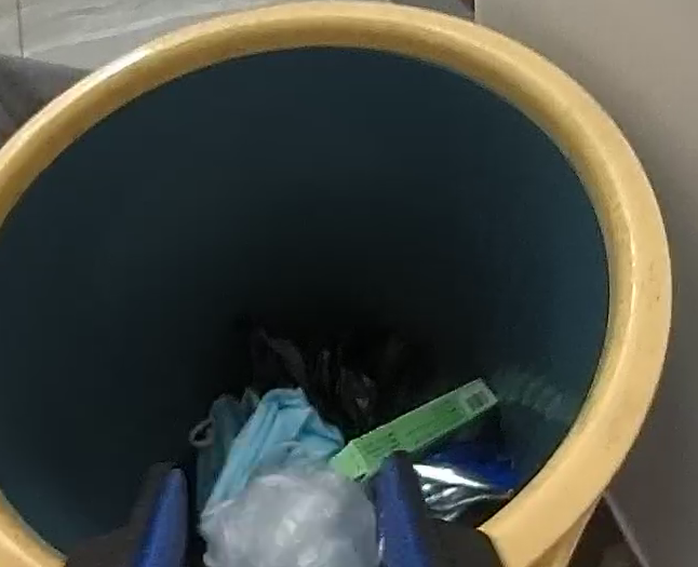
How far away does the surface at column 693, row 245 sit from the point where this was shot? 224 millimeters.
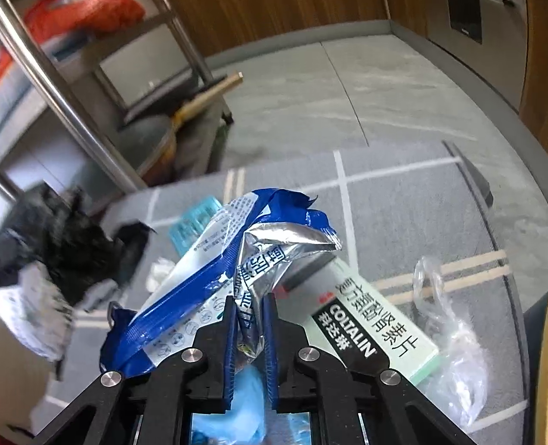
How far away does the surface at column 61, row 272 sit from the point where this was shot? 98 millimeters.
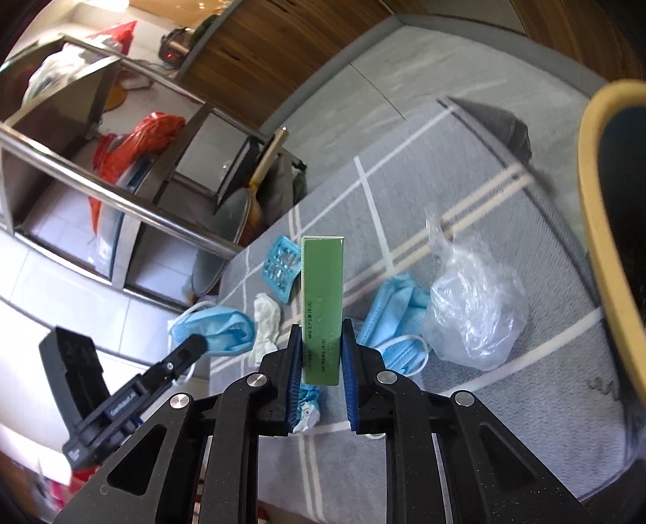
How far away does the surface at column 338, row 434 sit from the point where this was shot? 181 millimeters.
